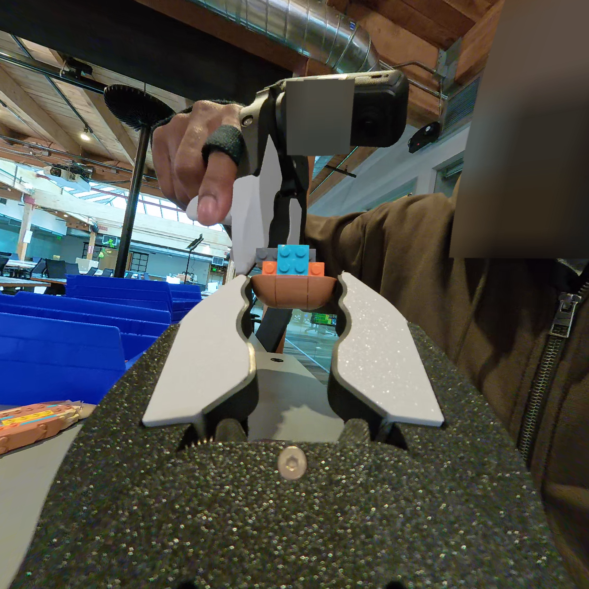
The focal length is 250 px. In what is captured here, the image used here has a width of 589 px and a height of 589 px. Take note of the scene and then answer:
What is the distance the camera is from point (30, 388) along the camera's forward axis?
0.272 m

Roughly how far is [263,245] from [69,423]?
0.283 m

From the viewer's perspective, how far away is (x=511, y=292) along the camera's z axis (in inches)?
8.85

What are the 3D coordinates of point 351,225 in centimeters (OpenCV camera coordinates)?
(9.1, -10.9, 39.1)

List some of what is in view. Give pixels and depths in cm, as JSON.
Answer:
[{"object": "flat brown lego build", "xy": [35, 417], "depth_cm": 23.0}, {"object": "small lego assembly", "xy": [294, 288], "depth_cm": 12.2}]

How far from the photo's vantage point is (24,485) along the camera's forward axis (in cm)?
18.0

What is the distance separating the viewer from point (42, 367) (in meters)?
0.271

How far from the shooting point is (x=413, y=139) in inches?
95.79

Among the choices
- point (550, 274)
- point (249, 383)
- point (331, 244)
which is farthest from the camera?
point (331, 244)

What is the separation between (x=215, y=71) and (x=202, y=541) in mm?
2632

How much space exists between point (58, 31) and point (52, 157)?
4.788 meters

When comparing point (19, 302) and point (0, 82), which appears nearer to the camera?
point (19, 302)

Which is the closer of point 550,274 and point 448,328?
point 550,274

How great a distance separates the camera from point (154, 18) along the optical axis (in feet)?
5.758

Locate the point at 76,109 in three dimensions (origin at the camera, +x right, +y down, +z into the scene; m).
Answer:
(-3.415, -2.900, 3.871)

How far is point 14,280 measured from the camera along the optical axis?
88.63 inches

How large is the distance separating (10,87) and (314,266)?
598.9 centimetres

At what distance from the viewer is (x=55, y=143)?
4.769 meters
